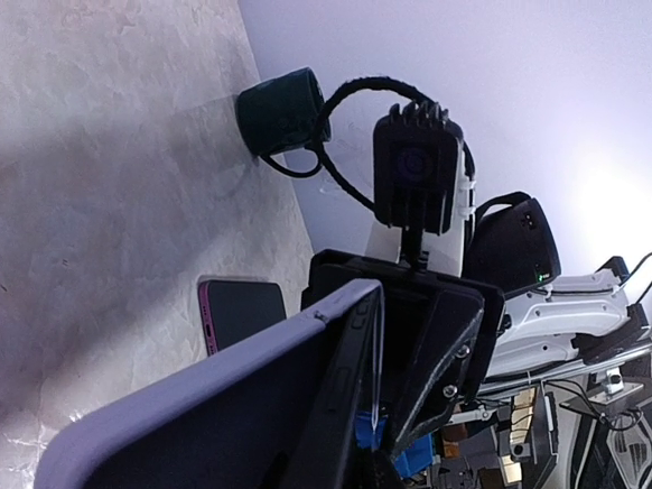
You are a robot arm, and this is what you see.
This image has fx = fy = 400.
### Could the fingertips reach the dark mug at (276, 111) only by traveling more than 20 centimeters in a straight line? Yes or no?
yes

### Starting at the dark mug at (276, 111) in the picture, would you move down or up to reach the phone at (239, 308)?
down

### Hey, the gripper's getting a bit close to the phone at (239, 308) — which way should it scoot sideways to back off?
right

